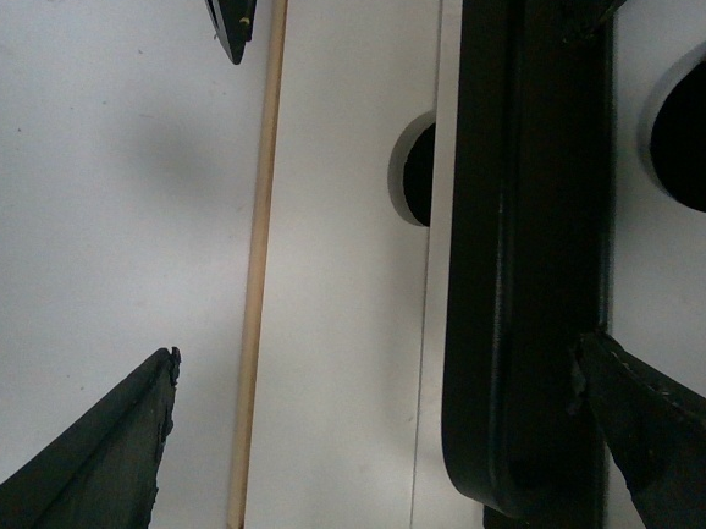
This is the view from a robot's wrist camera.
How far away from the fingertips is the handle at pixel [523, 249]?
approximately 42 mm
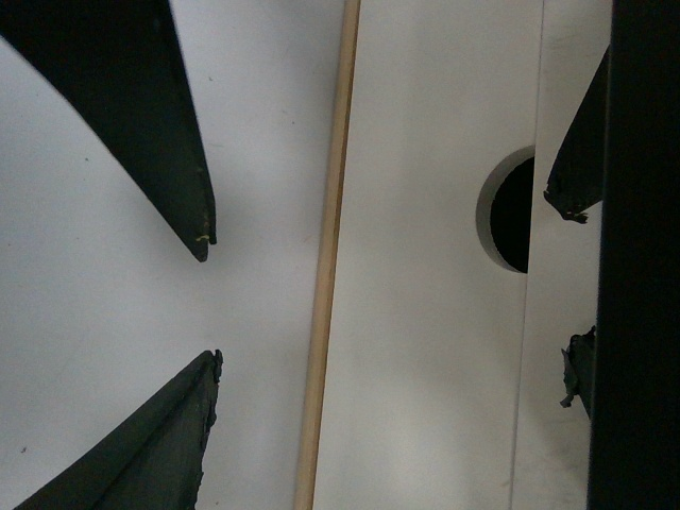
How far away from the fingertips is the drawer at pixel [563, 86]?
approximately 90 mm
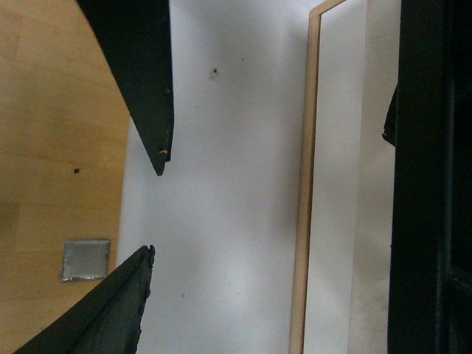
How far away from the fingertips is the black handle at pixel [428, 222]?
approximately 50 mm
